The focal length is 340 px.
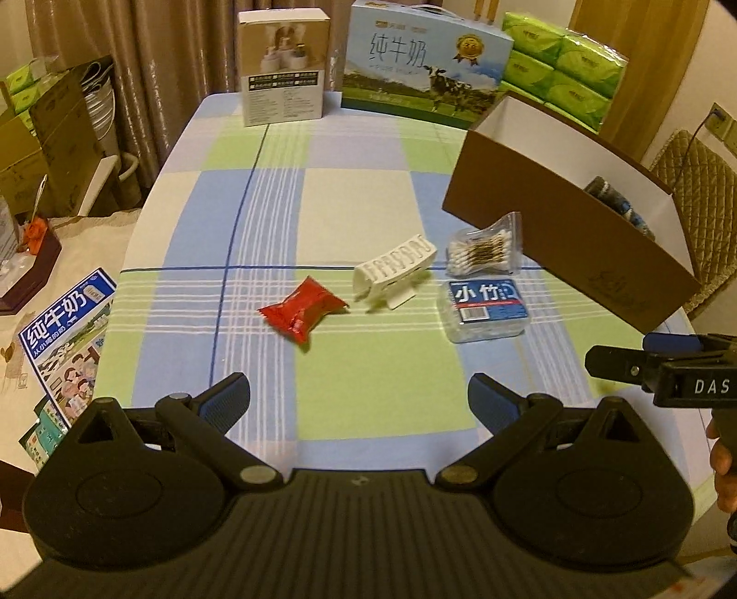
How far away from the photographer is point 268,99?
46.9 cm

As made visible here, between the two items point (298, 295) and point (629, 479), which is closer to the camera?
point (629, 479)

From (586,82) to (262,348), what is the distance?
28.47 inches

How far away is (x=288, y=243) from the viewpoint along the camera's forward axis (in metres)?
0.364

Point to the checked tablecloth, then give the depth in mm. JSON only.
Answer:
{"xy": [350, 198], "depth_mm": 418}

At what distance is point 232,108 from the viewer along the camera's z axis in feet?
1.750

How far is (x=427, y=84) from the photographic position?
50.9 centimetres

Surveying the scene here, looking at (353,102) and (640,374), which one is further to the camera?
(353,102)

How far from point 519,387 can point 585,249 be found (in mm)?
183

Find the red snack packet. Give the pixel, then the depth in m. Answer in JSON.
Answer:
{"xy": [302, 310], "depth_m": 0.286}

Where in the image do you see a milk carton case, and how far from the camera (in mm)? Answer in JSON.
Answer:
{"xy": [426, 69], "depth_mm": 487}

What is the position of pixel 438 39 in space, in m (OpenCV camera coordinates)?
(0.126, -0.416, 0.439)

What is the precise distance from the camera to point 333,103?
1.880 ft

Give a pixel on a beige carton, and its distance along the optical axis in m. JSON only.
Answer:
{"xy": [283, 69], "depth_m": 0.434}

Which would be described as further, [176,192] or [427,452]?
[176,192]

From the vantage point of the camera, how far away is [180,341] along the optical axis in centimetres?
28.3

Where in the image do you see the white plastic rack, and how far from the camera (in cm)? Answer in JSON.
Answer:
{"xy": [394, 272], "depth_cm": 30.8}

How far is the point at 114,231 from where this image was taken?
0.681 meters

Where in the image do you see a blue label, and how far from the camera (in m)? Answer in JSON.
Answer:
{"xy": [486, 310], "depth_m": 0.307}

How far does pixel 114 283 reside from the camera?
0.511 m

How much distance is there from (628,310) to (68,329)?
0.845 metres

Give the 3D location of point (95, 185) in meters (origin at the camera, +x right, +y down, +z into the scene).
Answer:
(-0.915, -0.376, 0.879)

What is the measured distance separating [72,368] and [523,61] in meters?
0.998
